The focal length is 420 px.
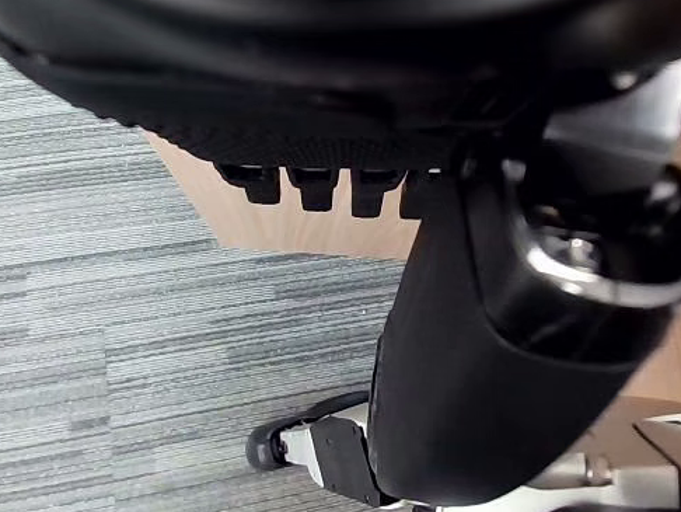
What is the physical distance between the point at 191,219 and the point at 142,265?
0.092 m

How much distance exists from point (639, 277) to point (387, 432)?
2.24 inches

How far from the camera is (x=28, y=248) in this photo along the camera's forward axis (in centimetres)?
57.9

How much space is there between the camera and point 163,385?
555 mm

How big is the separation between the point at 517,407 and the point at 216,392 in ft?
1.826

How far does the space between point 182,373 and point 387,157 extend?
565 mm

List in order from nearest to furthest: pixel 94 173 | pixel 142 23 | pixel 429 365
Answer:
pixel 142 23 → pixel 429 365 → pixel 94 173

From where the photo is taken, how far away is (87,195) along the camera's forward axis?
60.2 cm

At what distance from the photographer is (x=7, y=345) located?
550 millimetres

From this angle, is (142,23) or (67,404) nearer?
(142,23)

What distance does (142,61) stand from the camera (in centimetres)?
4.4

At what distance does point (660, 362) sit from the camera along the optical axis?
0.532 meters

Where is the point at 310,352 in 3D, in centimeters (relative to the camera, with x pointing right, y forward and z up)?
(-4.2, 57.7, -13.4)

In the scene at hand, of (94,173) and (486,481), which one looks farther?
(94,173)

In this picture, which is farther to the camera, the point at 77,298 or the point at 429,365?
the point at 77,298

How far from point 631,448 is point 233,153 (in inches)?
4.63

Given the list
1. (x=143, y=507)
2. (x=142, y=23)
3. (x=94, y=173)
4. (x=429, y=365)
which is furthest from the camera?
(x=94, y=173)

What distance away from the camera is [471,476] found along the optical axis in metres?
0.077

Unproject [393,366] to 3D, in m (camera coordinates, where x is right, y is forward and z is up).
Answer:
(0.010, 0.084, -0.022)

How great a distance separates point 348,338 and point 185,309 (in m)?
0.227

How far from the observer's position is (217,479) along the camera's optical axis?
1.758ft

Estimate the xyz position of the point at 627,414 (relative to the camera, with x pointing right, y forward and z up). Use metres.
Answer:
(0.084, 0.122, -0.047)

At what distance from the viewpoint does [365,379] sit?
1.888 ft
